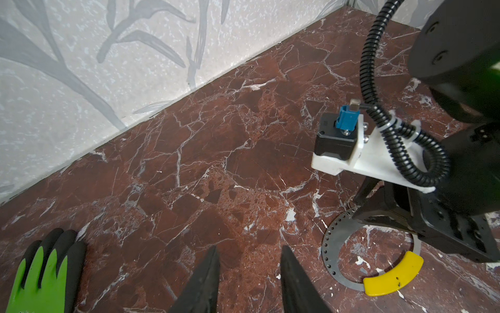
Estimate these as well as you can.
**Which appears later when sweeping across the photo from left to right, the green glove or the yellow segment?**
the yellow segment

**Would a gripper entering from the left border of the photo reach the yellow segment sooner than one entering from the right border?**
no

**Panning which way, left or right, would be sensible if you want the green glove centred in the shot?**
left

